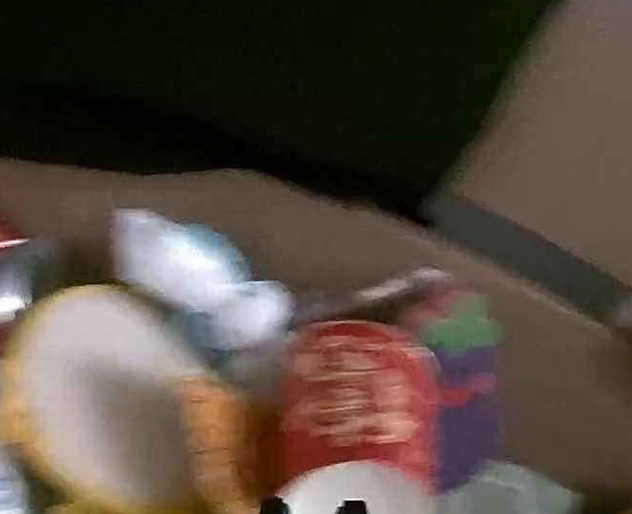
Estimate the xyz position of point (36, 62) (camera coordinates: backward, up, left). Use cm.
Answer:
(-22.1, 8.6, 11.5)

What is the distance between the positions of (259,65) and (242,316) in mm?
114

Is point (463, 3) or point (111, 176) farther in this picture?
point (111, 176)

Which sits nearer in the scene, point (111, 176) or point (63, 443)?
point (63, 443)

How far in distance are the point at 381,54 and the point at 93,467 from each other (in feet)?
0.609

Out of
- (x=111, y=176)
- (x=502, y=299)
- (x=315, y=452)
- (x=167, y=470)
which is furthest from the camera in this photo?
(x=502, y=299)

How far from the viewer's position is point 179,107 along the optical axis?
0.230 meters

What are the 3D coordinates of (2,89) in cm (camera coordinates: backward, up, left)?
(-23.2, 8.0, 13.7)

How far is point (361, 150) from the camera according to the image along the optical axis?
24.0cm

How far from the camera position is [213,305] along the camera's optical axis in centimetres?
27.3

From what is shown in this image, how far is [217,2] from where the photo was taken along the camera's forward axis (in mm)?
208

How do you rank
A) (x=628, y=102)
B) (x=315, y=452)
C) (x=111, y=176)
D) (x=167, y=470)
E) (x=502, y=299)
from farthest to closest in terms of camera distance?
(x=502, y=299)
(x=111, y=176)
(x=628, y=102)
(x=167, y=470)
(x=315, y=452)

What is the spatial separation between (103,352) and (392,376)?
0.115 m

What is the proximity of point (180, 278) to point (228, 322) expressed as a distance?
0.032 metres

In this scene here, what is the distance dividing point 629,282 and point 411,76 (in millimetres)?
164

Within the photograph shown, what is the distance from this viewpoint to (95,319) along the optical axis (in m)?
0.236

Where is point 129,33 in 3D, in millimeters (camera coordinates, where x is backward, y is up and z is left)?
(-214, 90, 72)

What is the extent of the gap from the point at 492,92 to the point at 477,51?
0.059ft

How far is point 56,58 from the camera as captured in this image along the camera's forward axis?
0.220 metres

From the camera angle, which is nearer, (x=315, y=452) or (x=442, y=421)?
(x=315, y=452)

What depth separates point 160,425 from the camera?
21.9 centimetres

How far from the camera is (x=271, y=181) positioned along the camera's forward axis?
0.269 metres

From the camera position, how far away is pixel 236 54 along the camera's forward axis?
0.218 m
